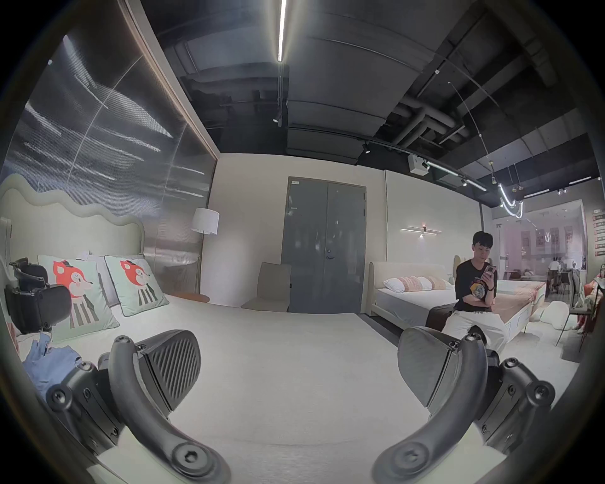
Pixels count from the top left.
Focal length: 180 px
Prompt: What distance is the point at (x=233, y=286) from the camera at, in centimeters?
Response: about 275.4 cm

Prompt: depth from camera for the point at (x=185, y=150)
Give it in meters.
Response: about 1.851 m

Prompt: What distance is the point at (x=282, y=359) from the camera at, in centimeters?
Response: about 63.7 cm

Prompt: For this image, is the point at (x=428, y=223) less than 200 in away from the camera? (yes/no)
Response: yes

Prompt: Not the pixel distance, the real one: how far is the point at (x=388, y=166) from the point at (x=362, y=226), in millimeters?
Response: about 1486 mm

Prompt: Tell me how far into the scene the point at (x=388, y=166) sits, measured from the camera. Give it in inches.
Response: about 128.1 in

